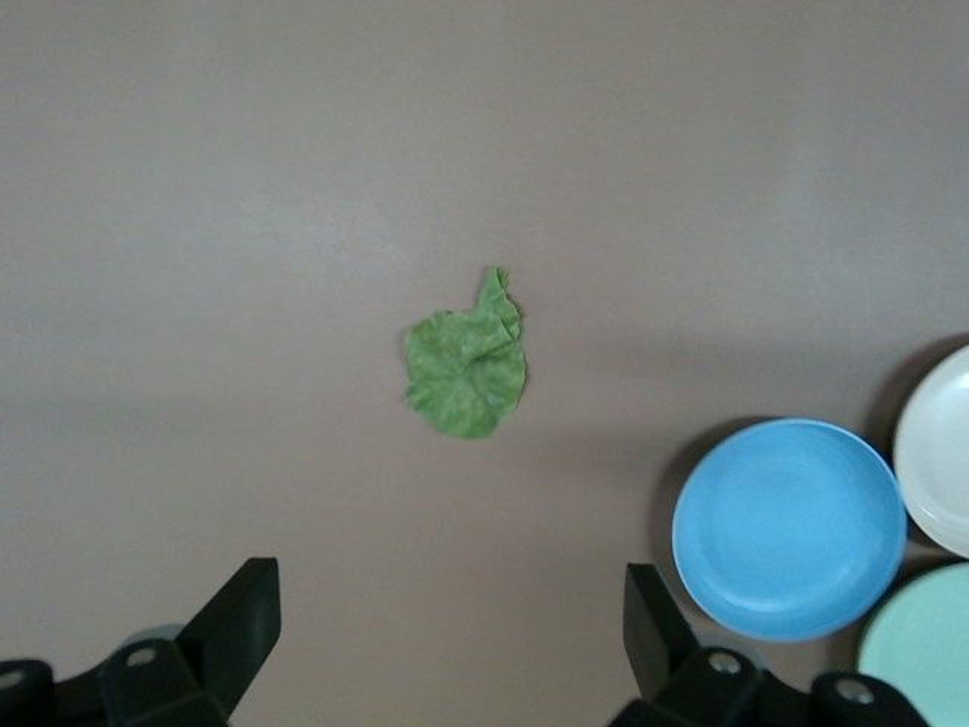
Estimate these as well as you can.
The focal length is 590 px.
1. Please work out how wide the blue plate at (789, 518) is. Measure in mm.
193 mm.
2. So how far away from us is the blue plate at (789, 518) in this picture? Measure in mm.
514 mm.
